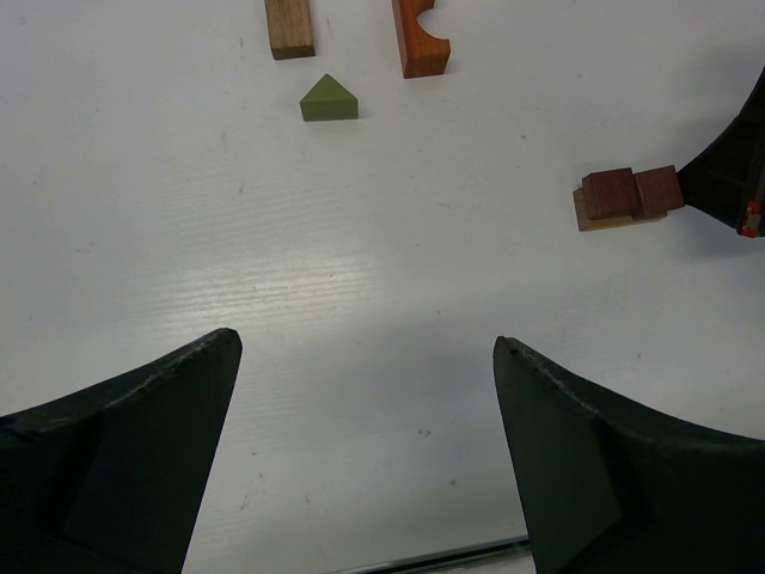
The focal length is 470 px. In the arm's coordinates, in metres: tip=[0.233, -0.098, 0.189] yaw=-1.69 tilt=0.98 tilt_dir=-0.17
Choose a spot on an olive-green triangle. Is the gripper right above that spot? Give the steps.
Olive-green triangle: at (328, 101)
Where the gripper would land: (355, 339)
Gap right in the image ≈ -0.020 m
Gap up in the image ≈ 0.155 m
Image right, in the arm's axes = (cos(yaw), sin(yaw)) = (cos(-1.69), sin(-1.69)) = (-0.119, -0.993)
Image up, in the arm's axes = (-sin(yaw), cos(yaw)) = (0.993, -0.119)
Move = gap right × image right + gap up × image up = -0.020 × (-0.119, -0.993) + 0.155 × (0.993, -0.119) = (0.156, 0.001) m
New position = tip + move = (0.233, -0.098) + (0.156, 0.001) = (0.389, -0.097) m
Length of the move = √(0.156² + 0.001²) = 0.156 m
Lined up (within 0.02 m)? 0.156 ≥ 0.02, so no
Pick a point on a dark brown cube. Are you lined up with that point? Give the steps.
Dark brown cube: at (610, 191)
Where the gripper would land: (355, 339)
Gap right in the image ≈ 0.168 m
Gap up in the image ≈ 0.098 m
Image right, in the arm's axes = (cos(yaw), sin(yaw)) = (cos(-1.69), sin(-1.69)) = (-0.119, -0.993)
Image up, in the arm's axes = (-sin(yaw), cos(yaw)) = (0.993, -0.119)
Move = gap right × image right + gap up × image up = 0.168 × (-0.119, -0.993) + 0.098 × (0.993, -0.119) = (0.077, -0.178) m
New position = tip + move = (0.233, -0.098) + (0.077, -0.178) = (0.310, -0.276) m
Length of the move = √(0.077² + (-0.178)²) = 0.194 m
Lined up (within 0.02 m)? 0.194 ≥ 0.02, so no
